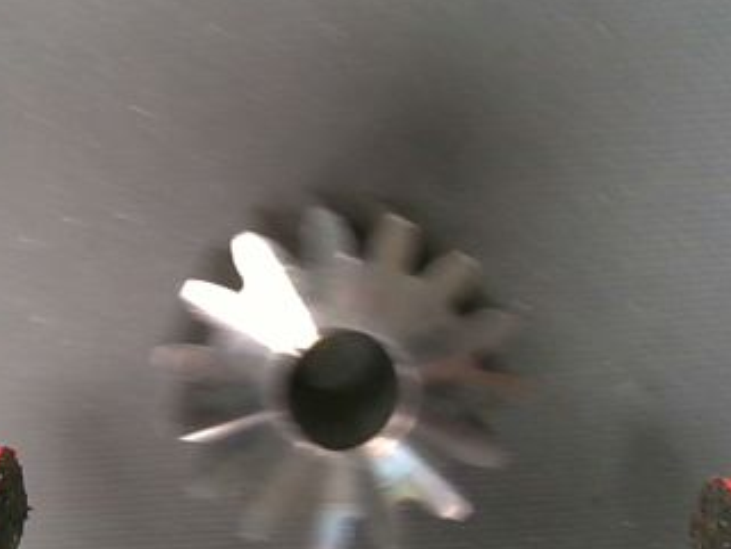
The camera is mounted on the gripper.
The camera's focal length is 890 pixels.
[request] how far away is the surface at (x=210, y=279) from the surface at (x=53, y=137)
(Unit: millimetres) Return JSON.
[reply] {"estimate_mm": 29}
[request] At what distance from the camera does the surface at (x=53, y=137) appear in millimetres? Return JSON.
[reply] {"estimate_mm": 117}
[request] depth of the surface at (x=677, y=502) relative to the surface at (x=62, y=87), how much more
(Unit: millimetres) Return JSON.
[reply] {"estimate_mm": 21}
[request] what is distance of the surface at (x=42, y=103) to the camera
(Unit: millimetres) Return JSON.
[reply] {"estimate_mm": 116}
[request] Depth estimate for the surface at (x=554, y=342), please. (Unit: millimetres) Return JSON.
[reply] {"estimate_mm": 130}
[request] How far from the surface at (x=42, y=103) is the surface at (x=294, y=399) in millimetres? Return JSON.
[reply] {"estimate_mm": 53}
